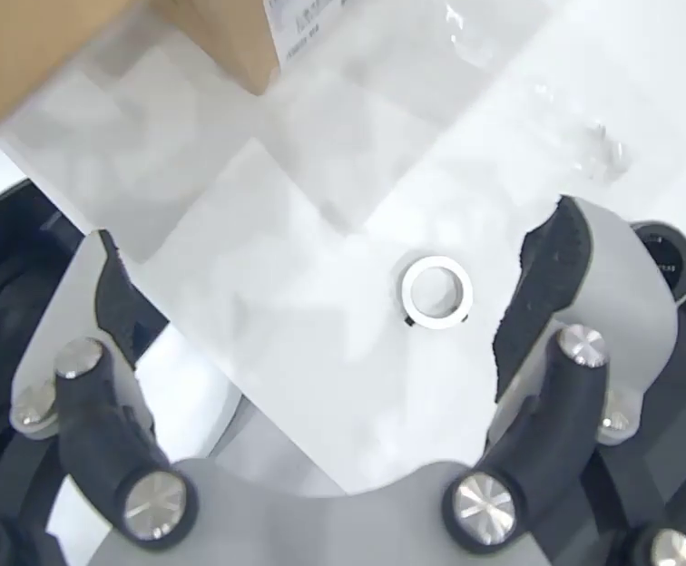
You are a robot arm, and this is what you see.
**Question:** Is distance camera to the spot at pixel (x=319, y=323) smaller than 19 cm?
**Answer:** No.

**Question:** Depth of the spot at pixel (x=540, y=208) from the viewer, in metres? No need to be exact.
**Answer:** 0.31 m.

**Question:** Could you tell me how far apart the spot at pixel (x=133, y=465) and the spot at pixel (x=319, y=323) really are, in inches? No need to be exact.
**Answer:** 10 in.

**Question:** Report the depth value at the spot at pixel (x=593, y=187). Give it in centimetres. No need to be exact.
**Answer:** 31 cm.

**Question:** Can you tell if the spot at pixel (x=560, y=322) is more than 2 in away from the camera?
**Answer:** Yes.

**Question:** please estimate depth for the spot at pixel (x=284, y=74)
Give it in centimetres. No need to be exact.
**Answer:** 30 cm.

